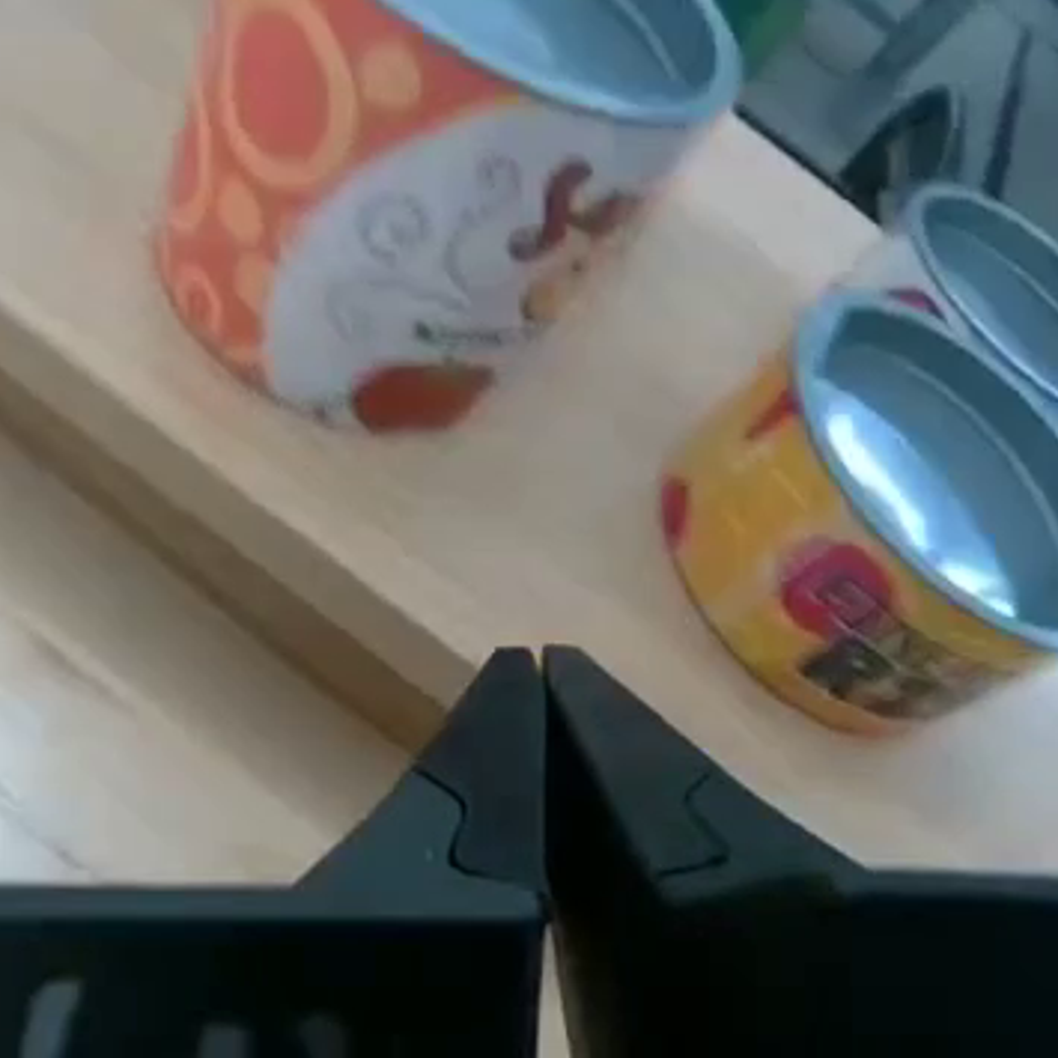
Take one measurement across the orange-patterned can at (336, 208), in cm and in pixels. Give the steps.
Real size ≈ 6.2 cm
Endpoints: (168, 208), (639, 208)
Size in pixels = 639 - 168 = 471 px
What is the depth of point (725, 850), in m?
0.063
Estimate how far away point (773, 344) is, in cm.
20.4
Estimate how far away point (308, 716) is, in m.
0.167
